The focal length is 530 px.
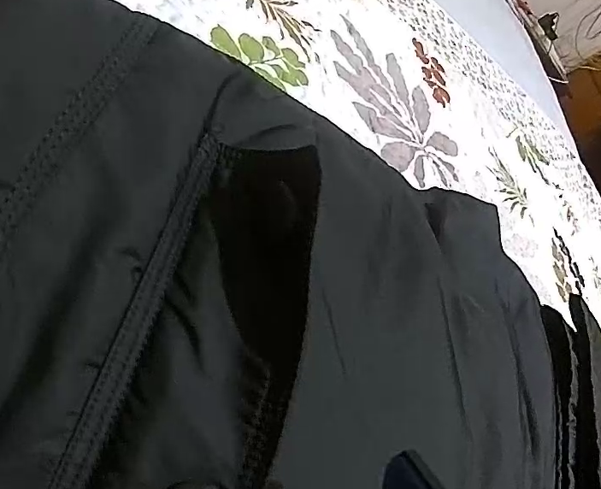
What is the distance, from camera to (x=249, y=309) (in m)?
0.141

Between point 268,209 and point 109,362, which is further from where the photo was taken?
point 268,209

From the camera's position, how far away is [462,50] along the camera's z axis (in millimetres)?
678

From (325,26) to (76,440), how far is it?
0.385 metres

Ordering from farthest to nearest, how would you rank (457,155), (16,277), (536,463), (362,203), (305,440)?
(457,155), (536,463), (362,203), (305,440), (16,277)

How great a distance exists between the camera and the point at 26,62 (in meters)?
0.116

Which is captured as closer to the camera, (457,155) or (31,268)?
(31,268)

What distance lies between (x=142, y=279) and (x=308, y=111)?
0.383ft

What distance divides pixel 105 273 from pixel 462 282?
0.617ft

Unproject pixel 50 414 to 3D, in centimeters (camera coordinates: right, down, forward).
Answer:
(-5.5, 3.8, 10.4)

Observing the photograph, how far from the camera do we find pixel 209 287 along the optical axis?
13.9cm

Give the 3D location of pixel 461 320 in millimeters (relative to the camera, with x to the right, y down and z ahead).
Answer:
(78, 33, 241)

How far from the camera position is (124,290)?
0.125 meters

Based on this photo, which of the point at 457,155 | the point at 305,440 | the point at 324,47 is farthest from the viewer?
the point at 457,155

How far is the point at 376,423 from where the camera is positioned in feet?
0.570

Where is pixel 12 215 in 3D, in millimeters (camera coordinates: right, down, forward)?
(-64, -8, 106)

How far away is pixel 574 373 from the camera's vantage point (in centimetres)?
33.7

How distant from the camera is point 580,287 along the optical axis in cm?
61.0

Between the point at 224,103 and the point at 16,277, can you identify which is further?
the point at 224,103

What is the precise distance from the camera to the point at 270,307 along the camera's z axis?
14.1cm

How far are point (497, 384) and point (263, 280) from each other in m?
0.165

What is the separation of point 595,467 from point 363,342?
0.253 m

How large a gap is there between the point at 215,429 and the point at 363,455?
0.207 ft
